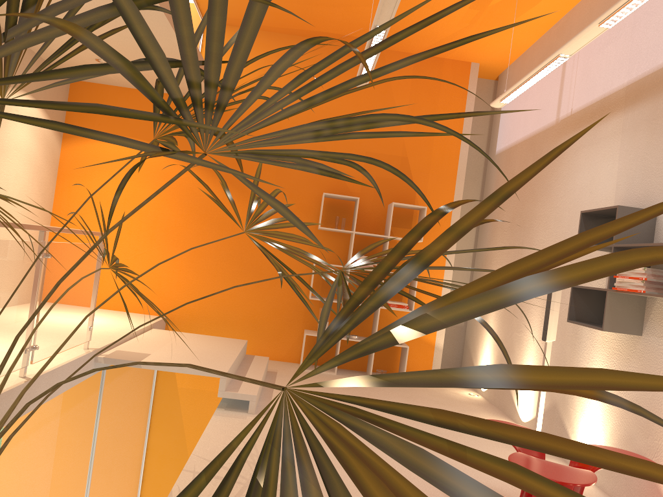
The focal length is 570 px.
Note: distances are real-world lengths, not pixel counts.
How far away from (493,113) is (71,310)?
3533mm

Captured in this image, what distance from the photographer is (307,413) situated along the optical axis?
70 cm

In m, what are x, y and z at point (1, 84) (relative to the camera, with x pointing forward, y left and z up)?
(0.90, 0.51, 0.26)

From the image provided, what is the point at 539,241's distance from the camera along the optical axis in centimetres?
533

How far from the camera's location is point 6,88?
1011 mm

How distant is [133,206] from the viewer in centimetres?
670

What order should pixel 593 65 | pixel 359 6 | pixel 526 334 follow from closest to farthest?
pixel 593 65, pixel 526 334, pixel 359 6

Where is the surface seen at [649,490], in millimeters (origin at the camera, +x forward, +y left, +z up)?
(3310, -1831, -1394)

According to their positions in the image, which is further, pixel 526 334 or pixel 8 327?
pixel 526 334

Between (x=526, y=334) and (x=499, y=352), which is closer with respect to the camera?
(x=526, y=334)

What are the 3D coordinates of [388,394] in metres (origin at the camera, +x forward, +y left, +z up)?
(5.78, -0.58, -1.47)

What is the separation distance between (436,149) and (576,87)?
2.12 metres

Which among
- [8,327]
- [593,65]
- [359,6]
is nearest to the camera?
[8,327]

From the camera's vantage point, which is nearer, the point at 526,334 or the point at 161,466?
the point at 526,334

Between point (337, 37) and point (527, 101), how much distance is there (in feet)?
7.52

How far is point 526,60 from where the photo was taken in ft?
20.7

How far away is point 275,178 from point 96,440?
3392 mm

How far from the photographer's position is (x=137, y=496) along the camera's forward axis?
6627mm

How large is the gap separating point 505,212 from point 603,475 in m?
3.16

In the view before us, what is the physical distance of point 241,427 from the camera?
4.10m

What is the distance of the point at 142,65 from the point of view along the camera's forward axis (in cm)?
94

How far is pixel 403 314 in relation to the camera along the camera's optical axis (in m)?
6.85

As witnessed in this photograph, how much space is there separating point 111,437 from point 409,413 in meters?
5.27
